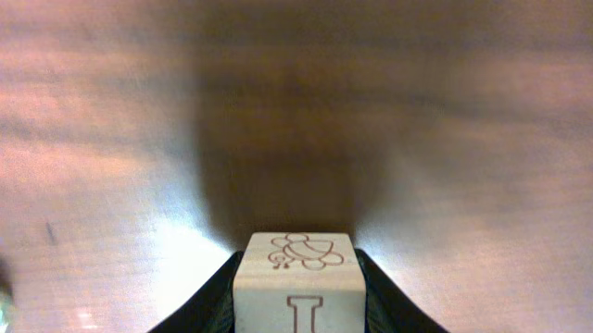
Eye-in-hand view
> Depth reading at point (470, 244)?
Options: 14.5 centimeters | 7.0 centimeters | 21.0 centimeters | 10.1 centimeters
10.1 centimeters
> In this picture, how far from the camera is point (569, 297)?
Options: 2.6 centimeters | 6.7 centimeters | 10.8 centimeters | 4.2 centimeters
10.8 centimeters
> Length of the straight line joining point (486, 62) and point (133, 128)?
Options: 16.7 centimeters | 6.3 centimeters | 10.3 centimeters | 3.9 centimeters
10.3 centimeters
